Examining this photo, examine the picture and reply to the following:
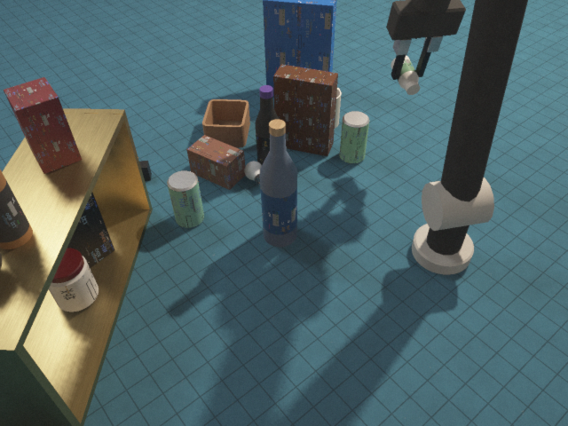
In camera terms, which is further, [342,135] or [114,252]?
[342,135]

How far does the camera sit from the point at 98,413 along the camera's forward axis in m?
0.87

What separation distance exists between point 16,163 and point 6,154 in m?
0.54

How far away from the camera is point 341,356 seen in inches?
36.95

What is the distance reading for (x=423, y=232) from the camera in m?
1.10

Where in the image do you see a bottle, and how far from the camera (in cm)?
(279, 190), 100.3 cm

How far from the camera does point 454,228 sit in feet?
3.28

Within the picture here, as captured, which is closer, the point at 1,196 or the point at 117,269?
the point at 1,196

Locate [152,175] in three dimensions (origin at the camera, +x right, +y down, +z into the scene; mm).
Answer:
(-335, -96, 1298)

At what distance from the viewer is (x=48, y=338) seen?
955 millimetres

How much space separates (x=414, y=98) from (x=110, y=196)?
0.92m

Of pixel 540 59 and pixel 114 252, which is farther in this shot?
pixel 540 59

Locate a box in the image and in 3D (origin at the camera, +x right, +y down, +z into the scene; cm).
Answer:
[216, 161], at (-15.9, -12.1, 121.2)

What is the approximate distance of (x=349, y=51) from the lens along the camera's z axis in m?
1.73

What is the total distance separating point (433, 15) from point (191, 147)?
2.034 feet

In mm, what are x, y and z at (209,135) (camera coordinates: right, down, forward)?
(-198, -205, 1350)

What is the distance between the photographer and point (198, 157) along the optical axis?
48.88 inches

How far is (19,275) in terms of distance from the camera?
726mm

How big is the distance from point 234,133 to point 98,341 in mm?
630
